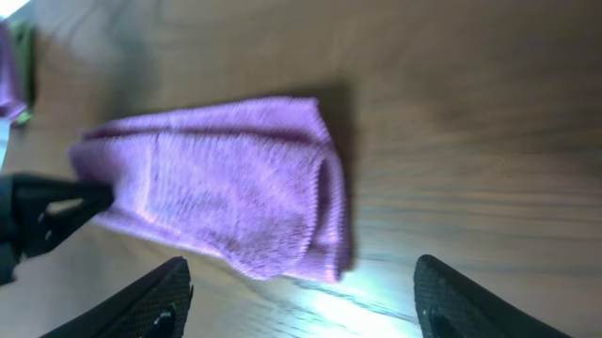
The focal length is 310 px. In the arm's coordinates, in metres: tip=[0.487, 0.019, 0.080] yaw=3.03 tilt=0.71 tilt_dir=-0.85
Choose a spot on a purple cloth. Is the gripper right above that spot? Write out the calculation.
Purple cloth: at (222, 173)
Spot straight below the gripper: (385, 233)
Error right in the image ≈ -0.123 m
Error up in the image ≈ 0.033 m
Image right, in the arm's axes = (cos(yaw), sin(yaw)) = (cos(3.03), sin(3.03)) = (-0.994, 0.111)
Image up, in the arm's axes = (-sin(yaw), cos(yaw)) = (-0.111, -0.994)
Move = error right × image right + error up × image up = -0.123 × (-0.994, 0.111) + 0.033 × (-0.111, -0.994) = (0.119, -0.046) m
Goal = tip + move = (0.487, 0.019) + (0.119, -0.046) = (0.606, -0.027) m
Distance to move = √(0.119² + (-0.046)²) = 0.128 m
Lined up (within 0.02 m)? 0.128 ≥ 0.02, so no
